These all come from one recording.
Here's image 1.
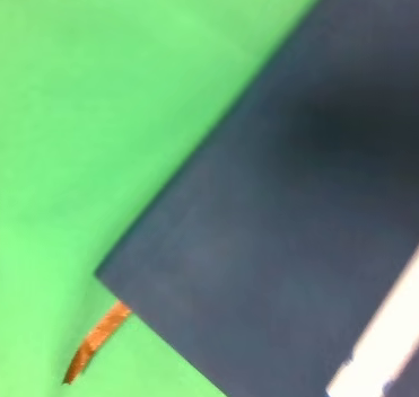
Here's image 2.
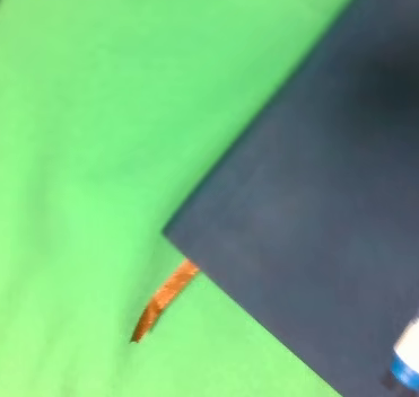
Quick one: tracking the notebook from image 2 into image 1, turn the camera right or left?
left
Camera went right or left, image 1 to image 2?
left
